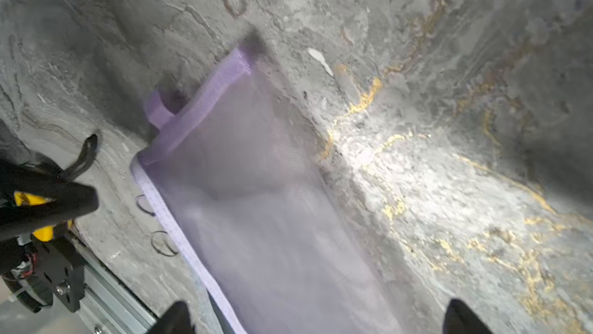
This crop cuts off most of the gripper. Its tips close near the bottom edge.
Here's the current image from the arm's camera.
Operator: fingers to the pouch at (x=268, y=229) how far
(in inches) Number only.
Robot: 3.9
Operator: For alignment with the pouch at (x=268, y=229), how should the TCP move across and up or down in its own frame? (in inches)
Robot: left by 1.2 / down by 1.8
